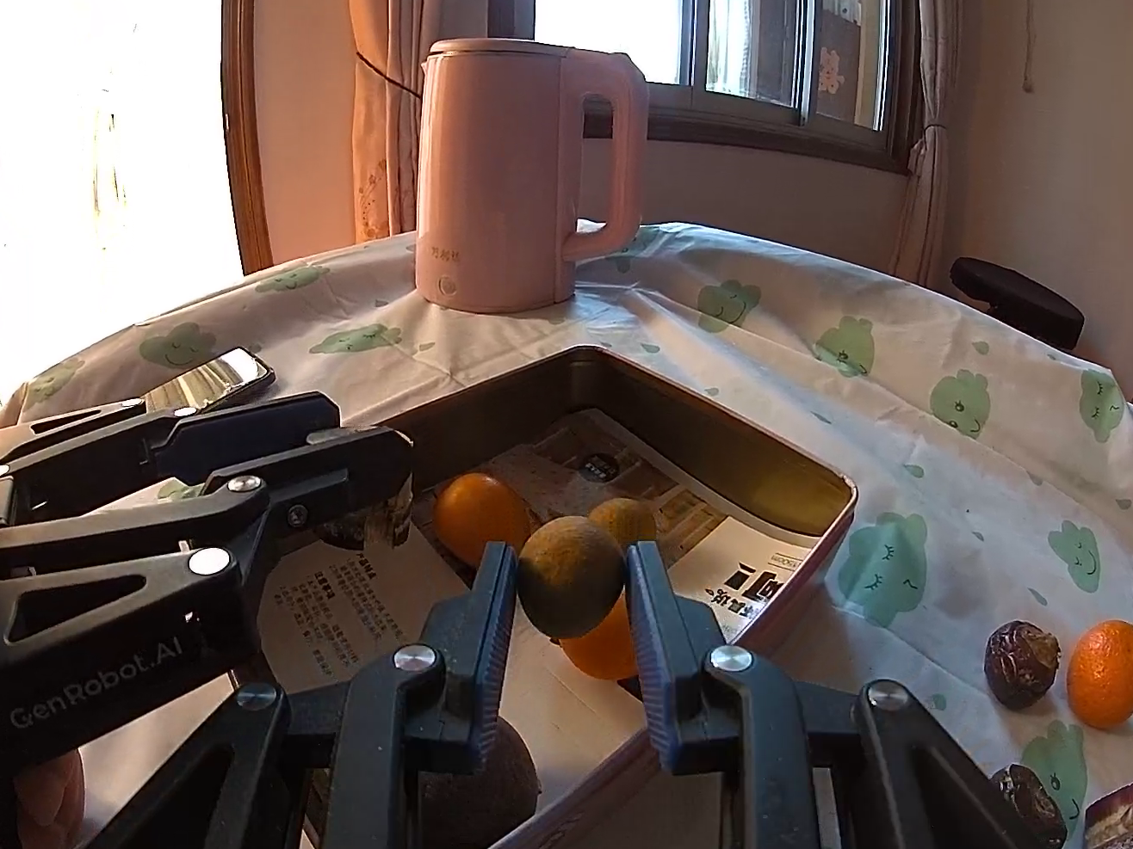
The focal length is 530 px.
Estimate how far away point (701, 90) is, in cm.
121.8
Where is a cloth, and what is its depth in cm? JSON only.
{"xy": [1016, 493], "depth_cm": 22.5}
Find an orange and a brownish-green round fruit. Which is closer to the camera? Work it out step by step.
Orange: at (475, 508), depth: about 18.3 cm
Brownish-green round fruit: at (571, 570), depth: about 11.2 cm
Depths: 11.2 < 18.3
Answer: brownish-green round fruit
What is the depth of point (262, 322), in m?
0.363
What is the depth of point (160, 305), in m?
0.850
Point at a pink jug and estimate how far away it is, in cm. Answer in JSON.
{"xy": [499, 240], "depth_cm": 37.9}
